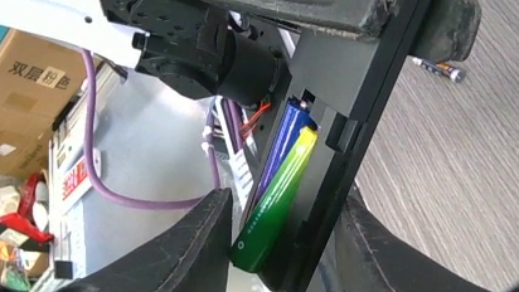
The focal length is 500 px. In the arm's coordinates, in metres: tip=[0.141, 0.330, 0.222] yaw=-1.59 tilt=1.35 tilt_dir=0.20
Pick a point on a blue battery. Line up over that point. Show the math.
Blue battery: pixel (296, 118)
Spot straight below the gripper: (282, 200)
Offset right in the image ≈ 0.020 m
Offset up in the image ≈ 0.016 m
Image right, in the arm's axes = (cos(yaw), sin(yaw)) = (cos(-1.59), sin(-1.59)) = (-0.019, -1.000)
Image up, in the arm's axes = (-sin(yaw), cos(yaw)) = (1.000, -0.019)
Move = offset right × image right + offset up × image up = 0.020 × (-0.019, -1.000) + 0.016 × (1.000, -0.019) = (0.016, -0.020) m
New position = tip + move = (0.141, 0.330) + (0.016, -0.020) = (0.157, 0.310) m
Distance to move = √(0.016² + (-0.020)²) = 0.026 m
Lined up to begin with (within 0.02 m)? 0.026 ≥ 0.02, so no
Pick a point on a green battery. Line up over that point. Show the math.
Green battery: pixel (252, 247)
Spot straight below the gripper: (282, 200)
Offset right in the image ≈ 0.000 m
Offset up in the image ≈ -0.015 m
Image right, in the arm's axes = (cos(yaw), sin(yaw)) = (cos(-1.59), sin(-1.59)) = (-0.019, -1.000)
Image up, in the arm's axes = (-sin(yaw), cos(yaw)) = (1.000, -0.019)
Move = offset right × image right + offset up × image up = 0.000 × (-0.019, -1.000) + (-0.015) × (1.000, -0.019) = (-0.015, 0.000) m
New position = tip + move = (0.141, 0.330) + (-0.015, 0.000) = (0.126, 0.330) m
Distance to move = √((-0.015)² + 0.000²) = 0.015 m
Lined up to begin with (within 0.02 m)? 0.015 < 0.02, so yes
